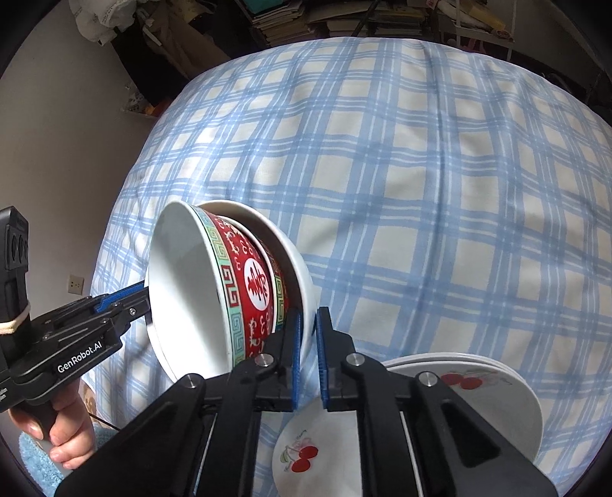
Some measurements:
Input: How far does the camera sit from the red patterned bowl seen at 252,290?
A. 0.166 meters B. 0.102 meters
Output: B.
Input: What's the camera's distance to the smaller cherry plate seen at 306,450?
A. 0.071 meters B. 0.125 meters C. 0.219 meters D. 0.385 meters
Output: B.
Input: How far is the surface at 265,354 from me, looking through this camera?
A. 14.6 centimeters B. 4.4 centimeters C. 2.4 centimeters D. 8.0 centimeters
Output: D.
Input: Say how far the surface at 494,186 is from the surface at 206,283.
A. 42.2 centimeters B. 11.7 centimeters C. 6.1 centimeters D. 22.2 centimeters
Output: D.
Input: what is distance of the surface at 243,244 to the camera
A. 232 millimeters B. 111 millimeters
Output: B.
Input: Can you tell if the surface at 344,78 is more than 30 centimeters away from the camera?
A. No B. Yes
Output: A.
